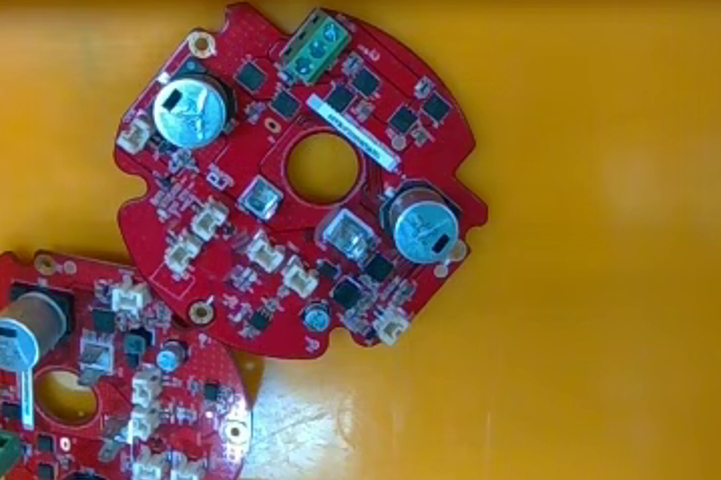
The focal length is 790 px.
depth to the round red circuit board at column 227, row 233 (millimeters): 203
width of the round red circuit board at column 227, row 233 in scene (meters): 0.091
